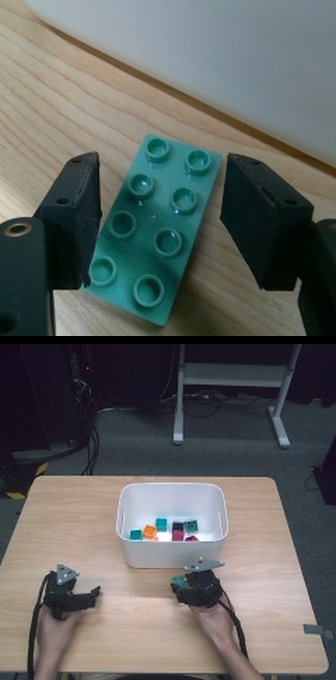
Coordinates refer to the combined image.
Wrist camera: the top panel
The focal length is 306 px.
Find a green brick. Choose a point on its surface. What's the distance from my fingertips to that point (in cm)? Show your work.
Where the fingertips would meet: at (162, 185), depth ≈ 11.2 cm
Green brick: at (156, 231), depth ≈ 10.4 cm
Forward = object depth − fingertip depth = 10.4 − 11.2 = -0.8 cm
Right of the fingertips ≈ -0.3 cm
Down from the fingertips ≈ 1.5 cm
Straight-line distance = √(forward² + right² + down²) = √((-0.8)² + (-0.3)² + 1.5²) = 1.7 cm
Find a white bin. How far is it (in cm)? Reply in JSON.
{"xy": [297, 77], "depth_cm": 8.8}
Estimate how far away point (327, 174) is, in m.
0.118
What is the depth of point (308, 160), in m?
0.121
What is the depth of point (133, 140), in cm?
13.5
